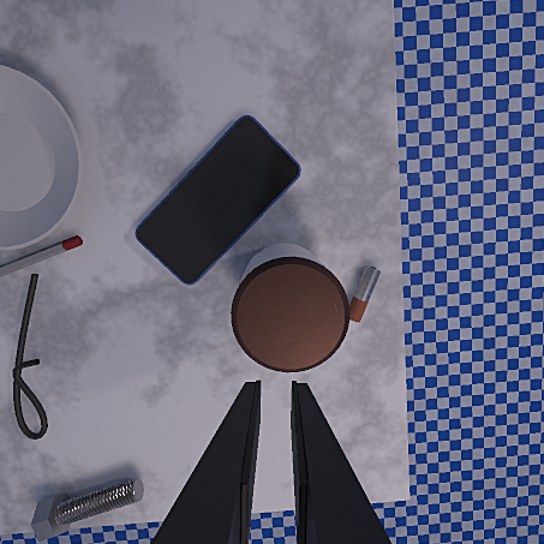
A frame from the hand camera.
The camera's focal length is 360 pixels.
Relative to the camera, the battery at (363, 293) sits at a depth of 31.8 centimetres.
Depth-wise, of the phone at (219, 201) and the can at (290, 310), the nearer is the can.
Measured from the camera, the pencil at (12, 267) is 31.9 centimetres away.
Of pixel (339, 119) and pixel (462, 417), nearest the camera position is pixel (339, 119).
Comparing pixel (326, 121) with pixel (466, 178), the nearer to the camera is pixel (326, 121).
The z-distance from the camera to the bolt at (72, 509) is 34.2 centimetres.
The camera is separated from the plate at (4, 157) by 30.8 centimetres.
